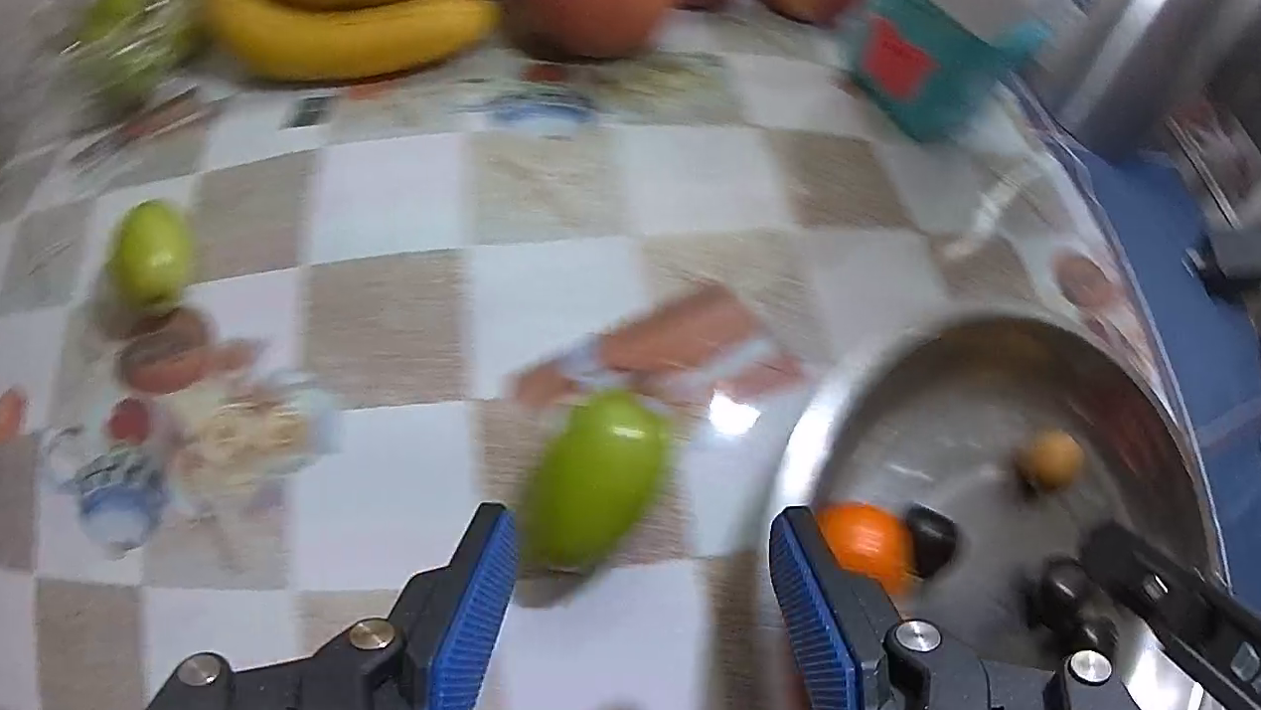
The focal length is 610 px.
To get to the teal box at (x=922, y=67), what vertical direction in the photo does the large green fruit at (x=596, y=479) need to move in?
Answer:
Up
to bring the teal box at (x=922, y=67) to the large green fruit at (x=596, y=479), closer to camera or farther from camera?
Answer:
Closer
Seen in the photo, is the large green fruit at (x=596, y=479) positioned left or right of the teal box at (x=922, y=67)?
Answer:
Left
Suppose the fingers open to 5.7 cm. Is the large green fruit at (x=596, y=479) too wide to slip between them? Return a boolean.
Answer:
False
